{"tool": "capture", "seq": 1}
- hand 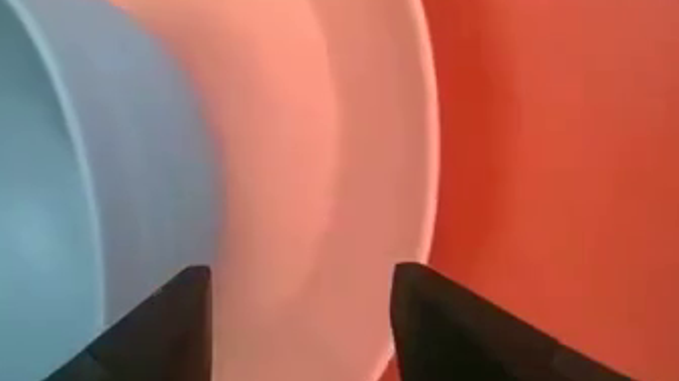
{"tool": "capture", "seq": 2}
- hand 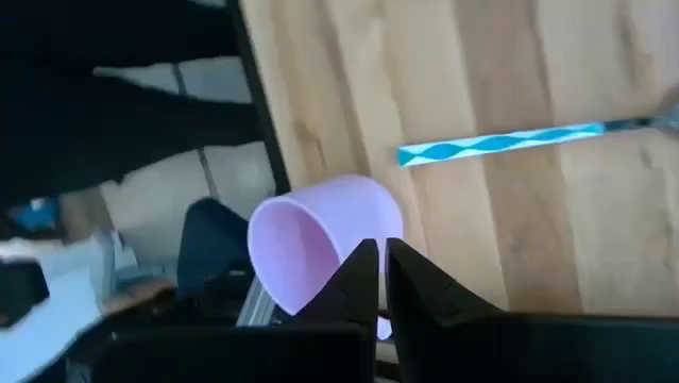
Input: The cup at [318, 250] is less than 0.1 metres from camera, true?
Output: no
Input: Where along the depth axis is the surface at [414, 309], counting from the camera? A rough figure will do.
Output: 0.07 metres
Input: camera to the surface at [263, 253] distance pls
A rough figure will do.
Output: 0.26 metres
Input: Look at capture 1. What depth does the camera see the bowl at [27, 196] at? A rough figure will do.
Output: 0.24 metres
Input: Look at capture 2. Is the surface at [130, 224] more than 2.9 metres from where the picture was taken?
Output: no
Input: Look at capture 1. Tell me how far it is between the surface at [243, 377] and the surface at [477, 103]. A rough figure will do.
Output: 0.12 metres
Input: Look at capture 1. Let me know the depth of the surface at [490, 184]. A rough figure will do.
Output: 0.17 metres
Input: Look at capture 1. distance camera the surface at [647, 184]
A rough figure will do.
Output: 0.15 metres
